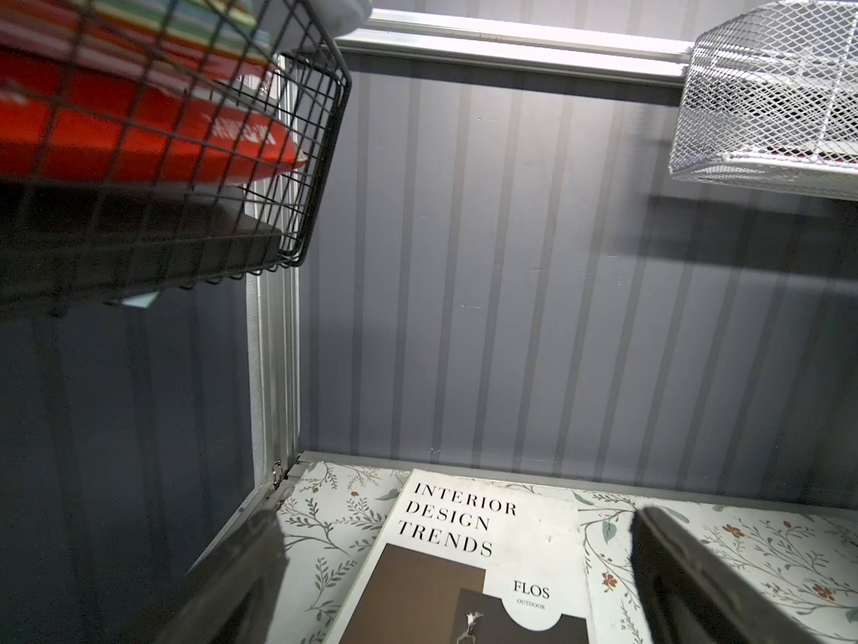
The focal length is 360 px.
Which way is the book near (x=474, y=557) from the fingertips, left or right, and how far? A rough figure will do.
Looks like 17 mm to the right.
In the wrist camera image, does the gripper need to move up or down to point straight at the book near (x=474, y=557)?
Down, toward the book near (x=474, y=557).
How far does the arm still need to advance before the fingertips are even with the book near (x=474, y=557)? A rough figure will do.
Looks like 116 mm.
